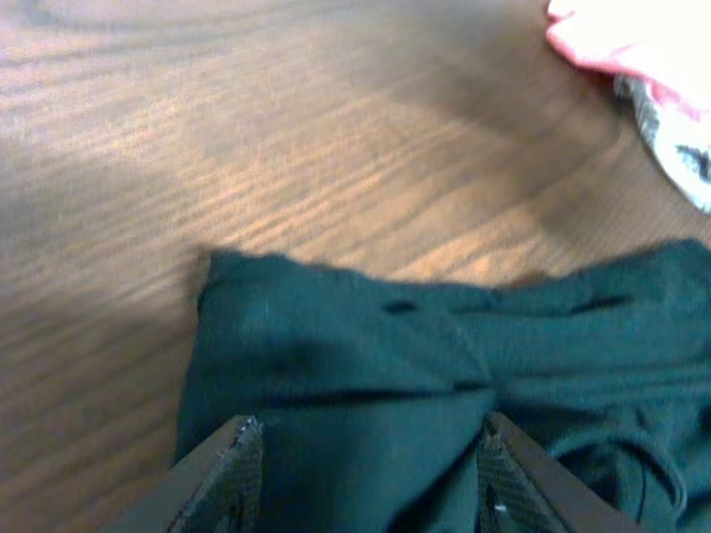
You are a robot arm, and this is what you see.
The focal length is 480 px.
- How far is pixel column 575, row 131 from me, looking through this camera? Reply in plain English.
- Relative to the camera, pixel column 575, row 131 sits at a depth of 33.3 cm.
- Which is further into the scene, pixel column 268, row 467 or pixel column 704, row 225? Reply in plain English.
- Looking at pixel column 268, row 467 and pixel column 704, row 225, the one further back is pixel column 704, row 225.
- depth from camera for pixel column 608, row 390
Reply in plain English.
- Pixel column 608, row 390 sits 22.1 cm from the camera.
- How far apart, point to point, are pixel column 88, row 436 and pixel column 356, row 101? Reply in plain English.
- The distance of pixel column 88, row 436 from pixel column 356, row 101 is about 21.1 cm.
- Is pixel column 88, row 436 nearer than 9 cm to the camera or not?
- Nope
